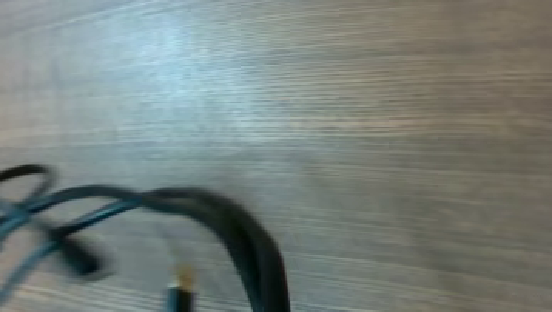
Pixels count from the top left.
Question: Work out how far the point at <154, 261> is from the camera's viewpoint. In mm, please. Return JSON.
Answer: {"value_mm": 413}

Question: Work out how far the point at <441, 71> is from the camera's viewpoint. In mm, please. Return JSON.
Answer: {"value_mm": 310}

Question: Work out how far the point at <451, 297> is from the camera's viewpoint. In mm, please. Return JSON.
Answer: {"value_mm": 313}

